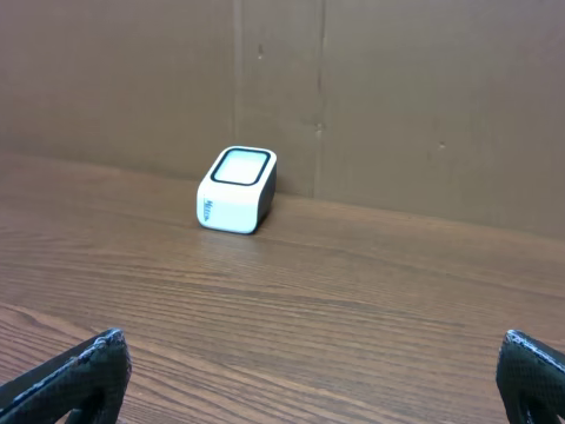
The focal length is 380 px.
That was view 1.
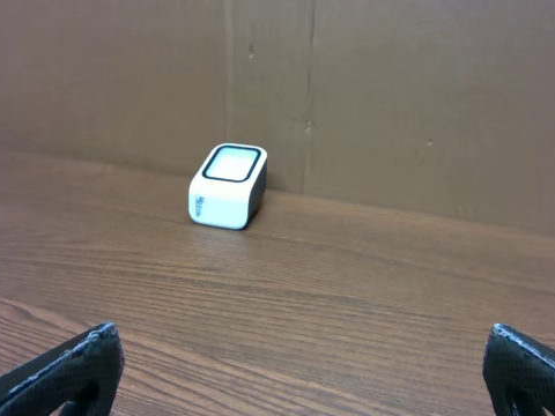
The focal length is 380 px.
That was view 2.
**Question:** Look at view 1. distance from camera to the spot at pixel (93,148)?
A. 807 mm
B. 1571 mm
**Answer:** A

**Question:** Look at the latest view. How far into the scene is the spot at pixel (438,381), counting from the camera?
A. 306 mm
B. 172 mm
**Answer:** A

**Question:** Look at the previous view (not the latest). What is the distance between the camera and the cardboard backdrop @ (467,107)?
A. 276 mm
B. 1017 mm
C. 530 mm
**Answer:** C

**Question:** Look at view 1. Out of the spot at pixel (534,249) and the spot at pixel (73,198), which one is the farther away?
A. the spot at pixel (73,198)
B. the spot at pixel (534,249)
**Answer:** A

